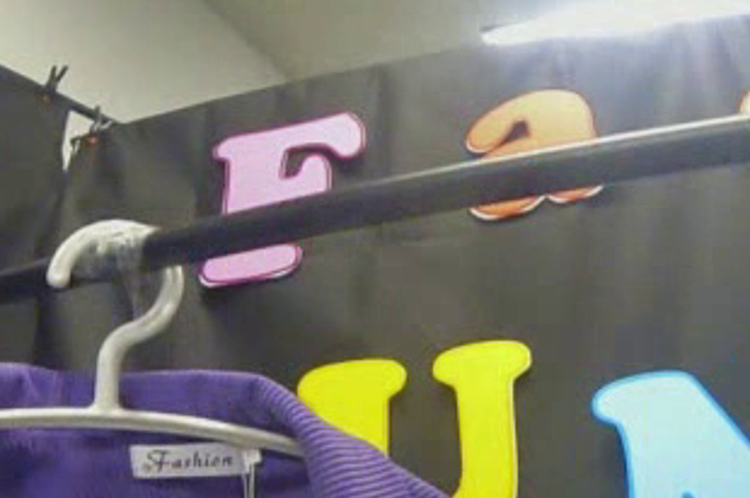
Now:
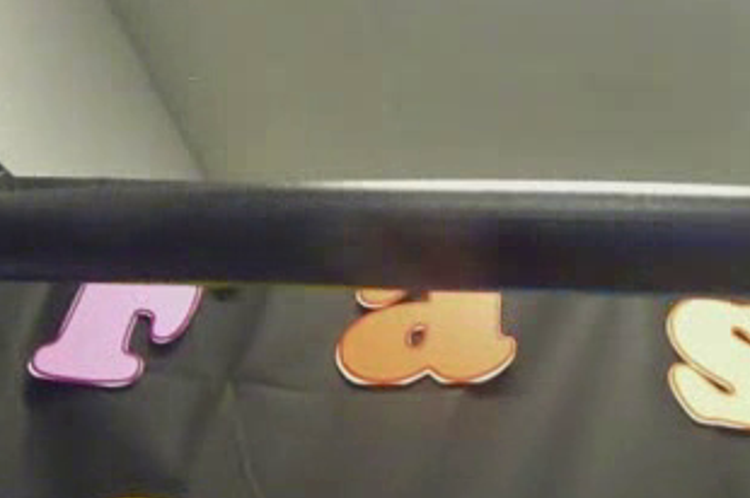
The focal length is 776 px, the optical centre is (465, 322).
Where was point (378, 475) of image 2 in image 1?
[526, 292]
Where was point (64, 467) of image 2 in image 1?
[259, 350]
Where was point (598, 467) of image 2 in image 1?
[708, 249]
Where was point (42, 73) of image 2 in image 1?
[96, 17]
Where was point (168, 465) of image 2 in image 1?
[346, 326]
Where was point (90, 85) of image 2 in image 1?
[140, 11]
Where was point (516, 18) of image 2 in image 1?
out of view
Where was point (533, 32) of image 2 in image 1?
out of view
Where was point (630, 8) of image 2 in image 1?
out of view
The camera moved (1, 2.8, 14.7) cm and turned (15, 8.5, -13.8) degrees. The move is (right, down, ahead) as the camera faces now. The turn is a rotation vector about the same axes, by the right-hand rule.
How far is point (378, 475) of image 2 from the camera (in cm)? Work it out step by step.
Same point in image 1: (526, 292)
Lens distortion: too large to triangulate
Depth by eye ≈ 84.7 cm
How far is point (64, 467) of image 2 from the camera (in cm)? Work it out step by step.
Same point in image 1: (259, 350)
Lens distortion: too large to triangulate
Depth by eye ≈ 84.3 cm
